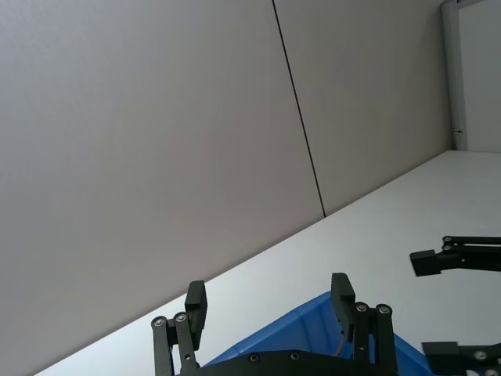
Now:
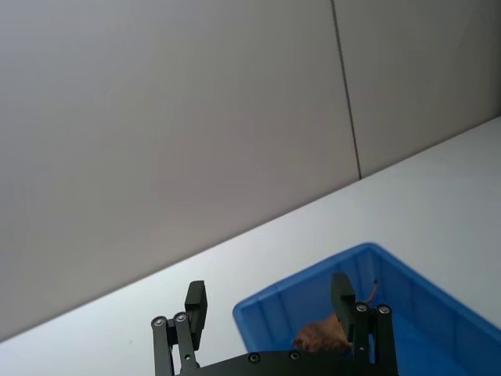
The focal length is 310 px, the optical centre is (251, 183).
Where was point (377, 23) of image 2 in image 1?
[328, 70]
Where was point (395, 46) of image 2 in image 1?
[346, 90]
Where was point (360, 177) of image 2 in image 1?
[324, 215]
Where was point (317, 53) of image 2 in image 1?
[273, 98]
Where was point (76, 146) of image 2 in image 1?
[18, 201]
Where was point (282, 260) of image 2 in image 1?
[247, 311]
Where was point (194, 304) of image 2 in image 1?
on the gripper
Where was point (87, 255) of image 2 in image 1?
[29, 322]
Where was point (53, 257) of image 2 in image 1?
out of view
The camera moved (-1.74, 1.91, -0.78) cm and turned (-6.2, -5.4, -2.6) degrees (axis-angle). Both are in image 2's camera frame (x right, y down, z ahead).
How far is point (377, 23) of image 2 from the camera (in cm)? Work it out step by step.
Match in image 1: (328, 70)
Lens distortion: small
With the camera's turn undone = (328, 70) rotated by (6.2, 5.4, 2.6) degrees = (371, 31)
Shift in y = 31 - 23 = 8 px, too small to triangulate
Depth ≈ 56.7 cm
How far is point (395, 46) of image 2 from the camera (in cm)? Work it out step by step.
Match in image 1: (346, 90)
Lens distortion: small
With the camera's turn undone = (346, 90) rotated by (6.2, 5.4, 2.6) degrees = (389, 53)
Shift in y = 53 - 46 = 7 px, too small to triangulate
Depth ≈ 59.3 cm
